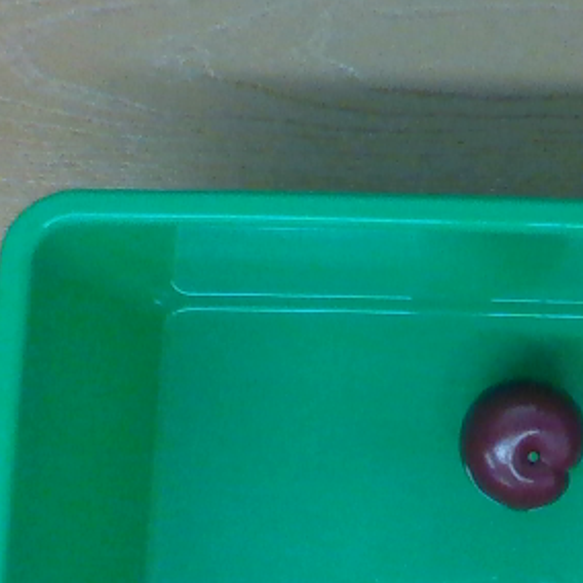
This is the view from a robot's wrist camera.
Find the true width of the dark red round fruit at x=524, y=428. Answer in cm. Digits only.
4.7
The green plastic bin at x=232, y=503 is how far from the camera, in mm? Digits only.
539
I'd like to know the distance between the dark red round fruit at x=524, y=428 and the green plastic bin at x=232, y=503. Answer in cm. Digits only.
13.5
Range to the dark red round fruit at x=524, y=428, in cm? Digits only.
49.7
